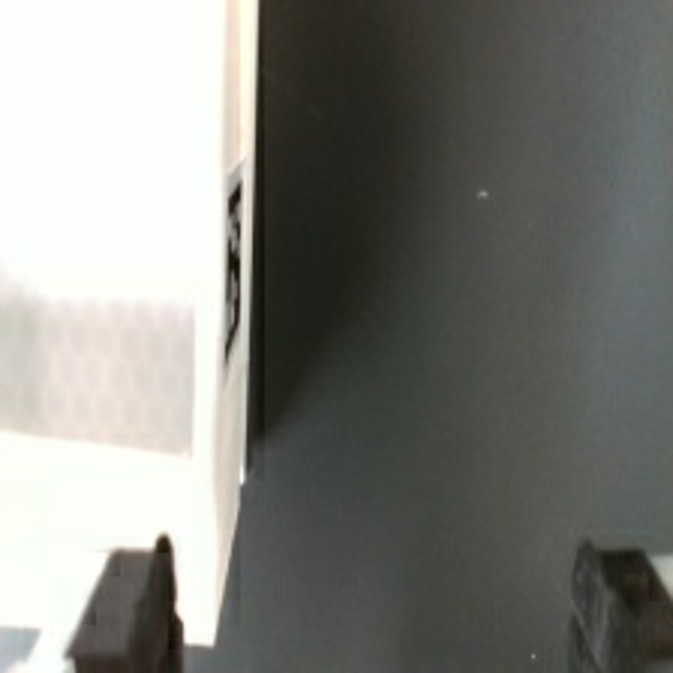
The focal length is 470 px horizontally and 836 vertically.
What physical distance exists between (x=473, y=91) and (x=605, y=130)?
37 millimetres

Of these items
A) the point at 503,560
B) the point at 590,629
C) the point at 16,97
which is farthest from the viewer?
the point at 503,560

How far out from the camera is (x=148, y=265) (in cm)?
12.9

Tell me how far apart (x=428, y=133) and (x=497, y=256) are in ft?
0.093

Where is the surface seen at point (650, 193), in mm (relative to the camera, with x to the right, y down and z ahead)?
(87, -22, 134)

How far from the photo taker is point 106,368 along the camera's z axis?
133 millimetres

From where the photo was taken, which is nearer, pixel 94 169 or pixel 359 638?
pixel 94 169

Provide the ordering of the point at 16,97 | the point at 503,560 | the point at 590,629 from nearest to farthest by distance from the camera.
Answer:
the point at 590,629 < the point at 16,97 < the point at 503,560

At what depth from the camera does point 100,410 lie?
13.4 centimetres

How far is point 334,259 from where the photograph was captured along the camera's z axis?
0.132m

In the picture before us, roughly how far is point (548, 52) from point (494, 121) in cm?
1.7

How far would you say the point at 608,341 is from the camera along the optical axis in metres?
0.140

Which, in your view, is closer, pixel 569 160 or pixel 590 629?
pixel 590 629

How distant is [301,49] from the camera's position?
4.83 inches

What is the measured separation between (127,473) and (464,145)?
0.108 metres

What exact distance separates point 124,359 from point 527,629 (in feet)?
0.436

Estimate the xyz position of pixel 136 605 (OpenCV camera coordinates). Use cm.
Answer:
(-3.1, 2.3, 7.1)

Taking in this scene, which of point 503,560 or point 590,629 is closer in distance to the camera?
point 590,629

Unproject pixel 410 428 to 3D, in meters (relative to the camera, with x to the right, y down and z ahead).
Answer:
(0.021, 0.016, 0.142)

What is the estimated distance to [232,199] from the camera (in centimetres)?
9.8

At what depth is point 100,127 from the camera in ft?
0.403

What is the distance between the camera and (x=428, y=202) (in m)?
0.131

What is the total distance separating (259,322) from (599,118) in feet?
0.322
